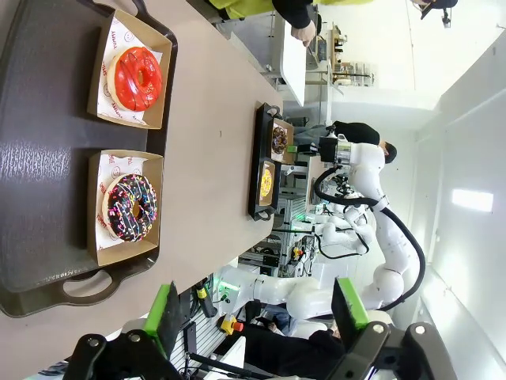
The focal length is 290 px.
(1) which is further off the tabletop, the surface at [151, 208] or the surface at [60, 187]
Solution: the surface at [151, 208]
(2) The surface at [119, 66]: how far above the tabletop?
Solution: approximately 3.2 cm
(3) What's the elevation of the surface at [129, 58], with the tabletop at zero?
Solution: approximately 3.6 cm
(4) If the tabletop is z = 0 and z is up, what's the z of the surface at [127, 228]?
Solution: approximately 4.0 cm
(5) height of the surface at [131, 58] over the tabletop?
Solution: approximately 3.6 cm
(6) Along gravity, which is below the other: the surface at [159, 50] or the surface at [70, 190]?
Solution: the surface at [70, 190]
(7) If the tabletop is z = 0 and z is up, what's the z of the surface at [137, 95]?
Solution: approximately 3.6 cm
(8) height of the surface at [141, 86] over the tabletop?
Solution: approximately 3.6 cm
